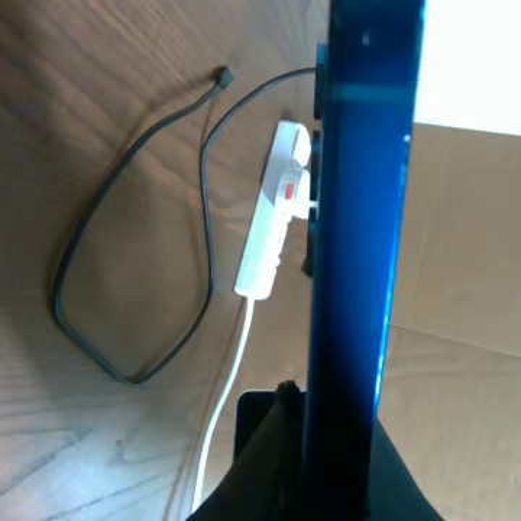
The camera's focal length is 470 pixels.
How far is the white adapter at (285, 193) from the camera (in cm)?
53.8
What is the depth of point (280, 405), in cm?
8.8
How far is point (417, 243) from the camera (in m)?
0.940
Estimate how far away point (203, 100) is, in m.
0.382
